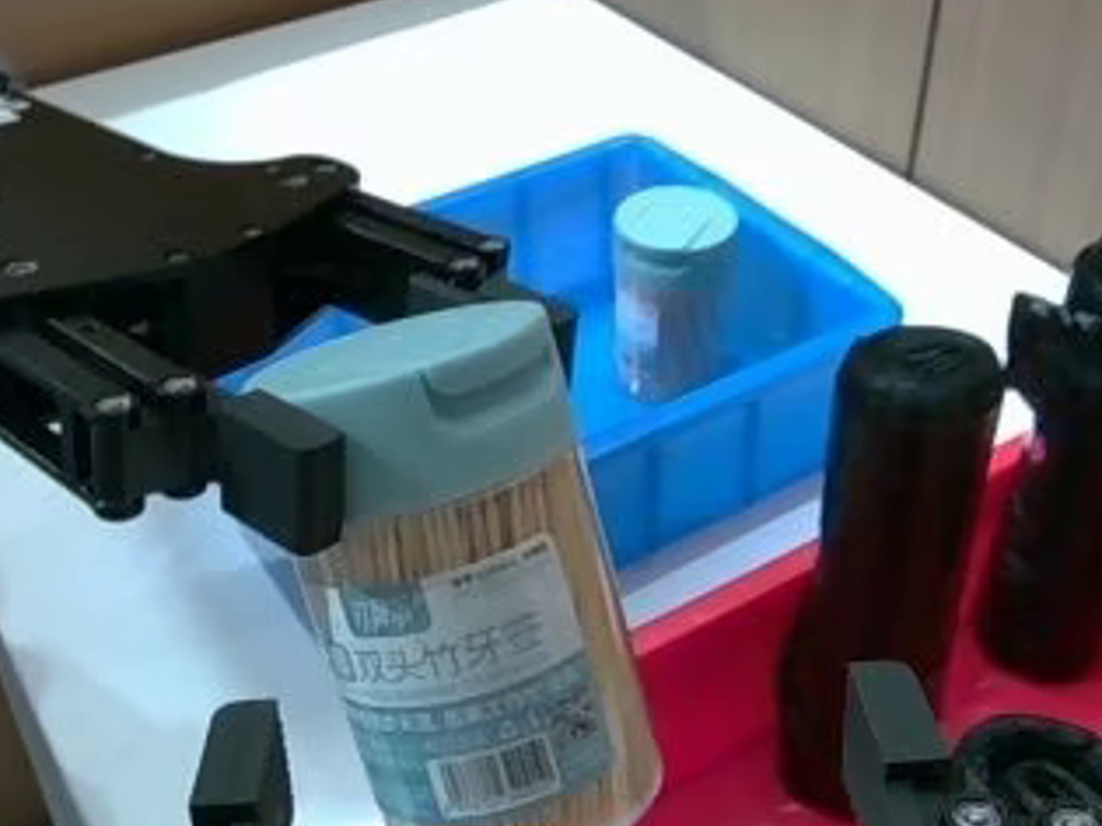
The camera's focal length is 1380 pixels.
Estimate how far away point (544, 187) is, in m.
0.616
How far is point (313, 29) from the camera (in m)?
0.898
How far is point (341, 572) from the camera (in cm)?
20.2
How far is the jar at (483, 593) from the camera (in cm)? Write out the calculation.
Physical size: about 4.5 cm
Opposite edges: (317, 635), (602, 564)
Size in the image = sqrt((602 - 317)^2 + (635 - 564)^2) = 294 px
Distance = focal length * physical size / size in the image = 1380 * 4.5 / 294 = 21.1 cm
